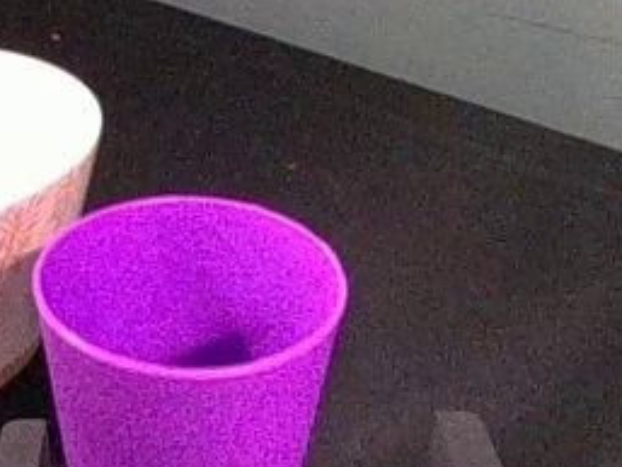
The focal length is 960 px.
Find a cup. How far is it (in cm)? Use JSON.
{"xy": [189, 310], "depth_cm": 23.6}
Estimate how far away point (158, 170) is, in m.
0.422
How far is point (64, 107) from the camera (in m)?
0.312
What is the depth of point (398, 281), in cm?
34.5
